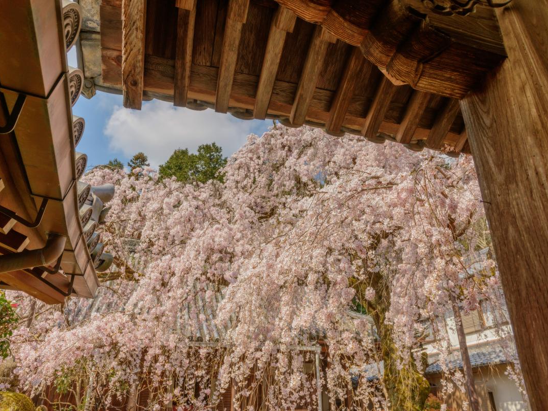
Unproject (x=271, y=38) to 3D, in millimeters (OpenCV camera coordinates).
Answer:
(-11, -725, 1566)

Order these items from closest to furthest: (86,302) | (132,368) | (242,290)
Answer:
(242,290) → (132,368) → (86,302)

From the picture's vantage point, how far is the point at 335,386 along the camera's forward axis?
7657 millimetres

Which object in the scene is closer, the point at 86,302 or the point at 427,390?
the point at 427,390

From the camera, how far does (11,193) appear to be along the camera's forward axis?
1561 millimetres

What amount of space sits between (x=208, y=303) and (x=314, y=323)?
2736 millimetres

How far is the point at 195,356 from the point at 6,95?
7.39m

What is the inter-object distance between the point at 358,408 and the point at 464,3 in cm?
692

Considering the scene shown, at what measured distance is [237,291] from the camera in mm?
6058

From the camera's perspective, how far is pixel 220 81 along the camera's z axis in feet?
5.51

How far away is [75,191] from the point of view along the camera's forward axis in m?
1.70

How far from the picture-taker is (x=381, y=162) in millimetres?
7333

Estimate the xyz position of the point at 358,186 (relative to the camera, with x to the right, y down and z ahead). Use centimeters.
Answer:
(124, -27, 526)

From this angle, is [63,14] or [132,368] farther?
[132,368]

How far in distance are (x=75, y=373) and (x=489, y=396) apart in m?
11.9

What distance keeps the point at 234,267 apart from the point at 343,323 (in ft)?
8.22

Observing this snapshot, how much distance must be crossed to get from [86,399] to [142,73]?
662 cm

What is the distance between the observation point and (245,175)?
989cm

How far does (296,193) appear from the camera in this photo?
30.4 ft

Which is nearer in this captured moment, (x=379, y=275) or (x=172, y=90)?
(x=172, y=90)

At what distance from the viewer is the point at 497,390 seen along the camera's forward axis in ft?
37.2

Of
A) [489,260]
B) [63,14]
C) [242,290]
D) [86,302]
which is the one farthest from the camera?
[86,302]

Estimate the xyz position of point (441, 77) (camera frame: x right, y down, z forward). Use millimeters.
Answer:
(550, -421, 1184)
